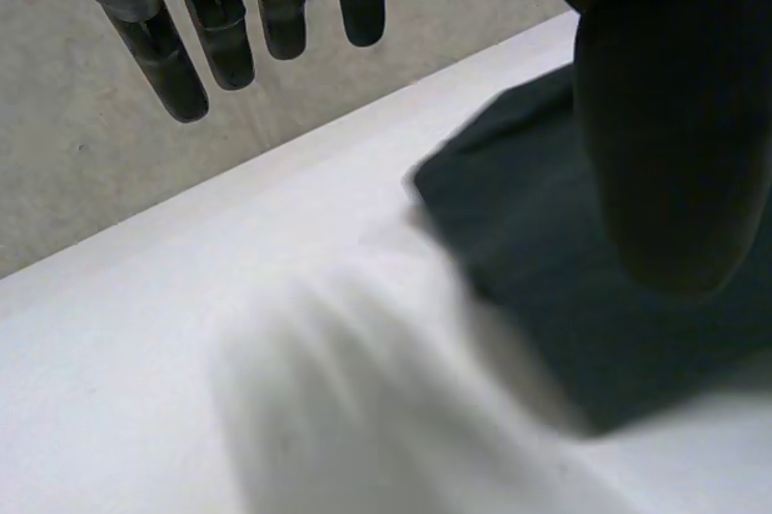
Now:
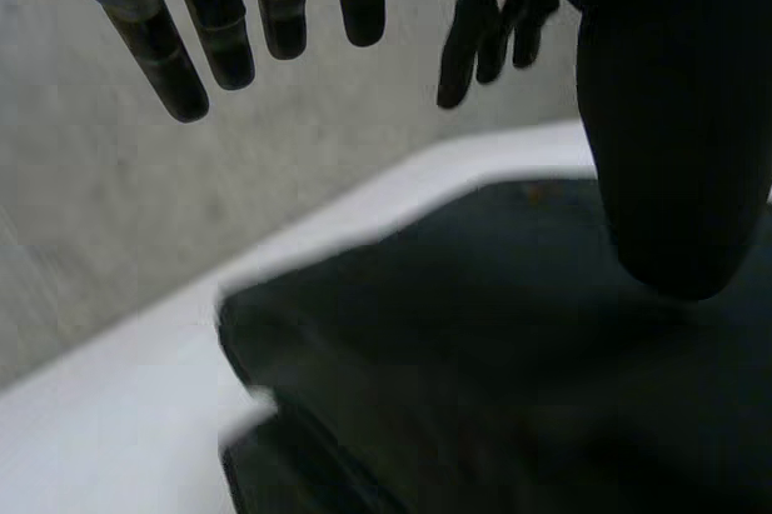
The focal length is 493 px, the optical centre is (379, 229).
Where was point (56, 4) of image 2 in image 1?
out of view
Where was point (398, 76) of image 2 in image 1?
out of view
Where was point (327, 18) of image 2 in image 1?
out of view
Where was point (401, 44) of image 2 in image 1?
out of view
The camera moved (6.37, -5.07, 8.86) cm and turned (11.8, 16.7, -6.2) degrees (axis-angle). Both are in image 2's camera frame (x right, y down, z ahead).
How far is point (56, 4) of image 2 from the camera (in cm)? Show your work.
Same point in image 1: out of view, so can't triangulate
Estimated depth ≈ 53.1 cm
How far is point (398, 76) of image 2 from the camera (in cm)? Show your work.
Same point in image 1: out of view, so can't triangulate
Estimated depth ≈ 84.6 cm
